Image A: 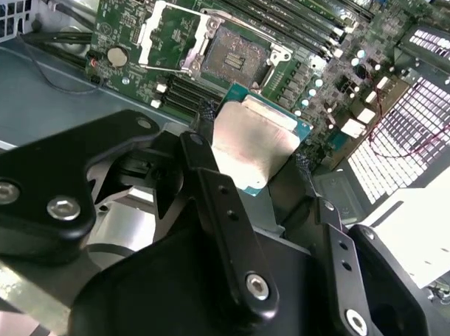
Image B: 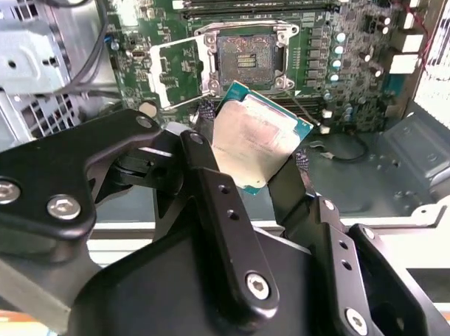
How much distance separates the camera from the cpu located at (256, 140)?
14.1 centimetres
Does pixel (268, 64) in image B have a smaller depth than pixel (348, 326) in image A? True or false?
false
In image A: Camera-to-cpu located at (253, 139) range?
14.3 centimetres
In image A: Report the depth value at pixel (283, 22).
28.5 centimetres
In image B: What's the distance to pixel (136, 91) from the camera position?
32.5 centimetres
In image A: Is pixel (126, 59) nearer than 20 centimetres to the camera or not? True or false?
false
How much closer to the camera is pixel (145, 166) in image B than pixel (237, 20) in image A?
17.7 centimetres
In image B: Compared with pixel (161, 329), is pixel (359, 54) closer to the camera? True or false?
false
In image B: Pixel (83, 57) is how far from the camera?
31.8 centimetres
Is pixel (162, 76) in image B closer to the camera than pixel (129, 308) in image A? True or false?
false
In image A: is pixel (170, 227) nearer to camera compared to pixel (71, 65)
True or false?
true
